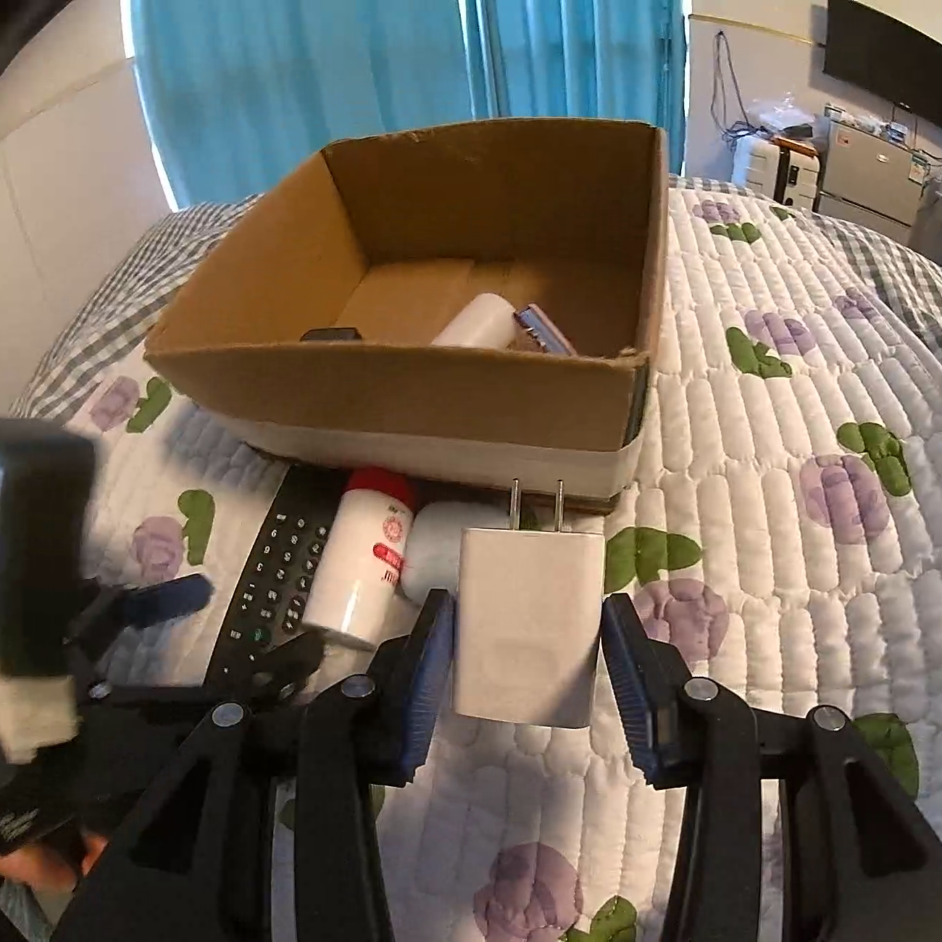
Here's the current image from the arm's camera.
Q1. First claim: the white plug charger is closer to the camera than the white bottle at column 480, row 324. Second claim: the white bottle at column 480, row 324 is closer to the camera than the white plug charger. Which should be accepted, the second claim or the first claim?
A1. the first claim

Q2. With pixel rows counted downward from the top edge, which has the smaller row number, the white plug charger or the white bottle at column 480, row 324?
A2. the white bottle

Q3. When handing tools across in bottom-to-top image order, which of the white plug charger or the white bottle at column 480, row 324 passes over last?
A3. the white bottle

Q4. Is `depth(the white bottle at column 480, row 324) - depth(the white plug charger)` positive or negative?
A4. positive

